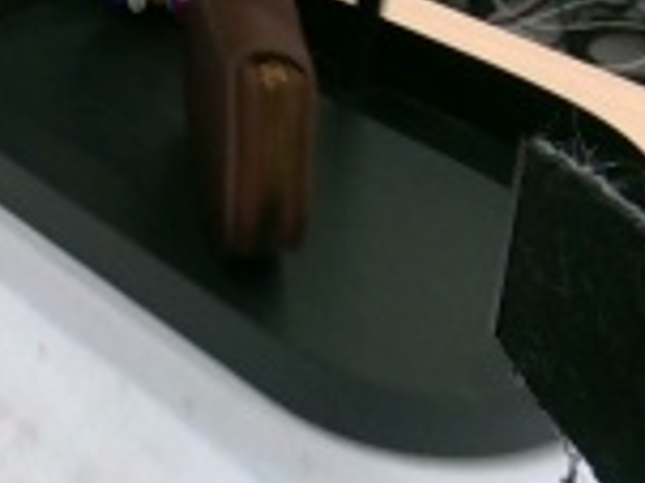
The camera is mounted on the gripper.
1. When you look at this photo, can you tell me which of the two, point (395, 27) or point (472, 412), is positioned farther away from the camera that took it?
point (395, 27)
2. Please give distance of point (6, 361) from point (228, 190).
about 8.7cm
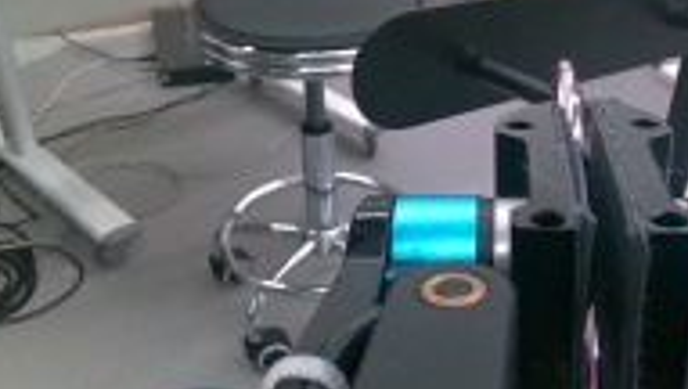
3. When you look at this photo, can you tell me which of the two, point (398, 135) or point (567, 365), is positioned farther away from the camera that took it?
point (398, 135)
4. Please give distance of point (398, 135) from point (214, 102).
about 46.3cm
